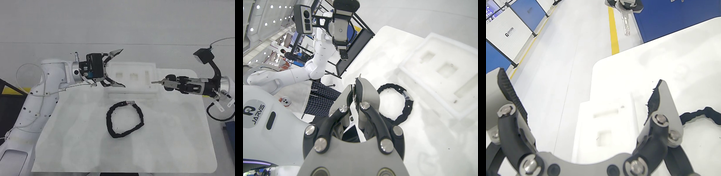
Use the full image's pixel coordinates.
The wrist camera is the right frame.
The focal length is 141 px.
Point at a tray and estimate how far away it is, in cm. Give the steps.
Location: (586, 126)
Endpoints: (575, 134), (637, 124)
Size in pixels = √((637 - 575)² + (134 - 124)²) = 63 px
Real size ≈ 20.5 cm
Distance = focal length · real size / size in pixels = 141 · 20.5 / 63 = 45.9 cm
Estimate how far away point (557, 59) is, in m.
2.453
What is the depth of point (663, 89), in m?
0.102
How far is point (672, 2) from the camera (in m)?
0.999
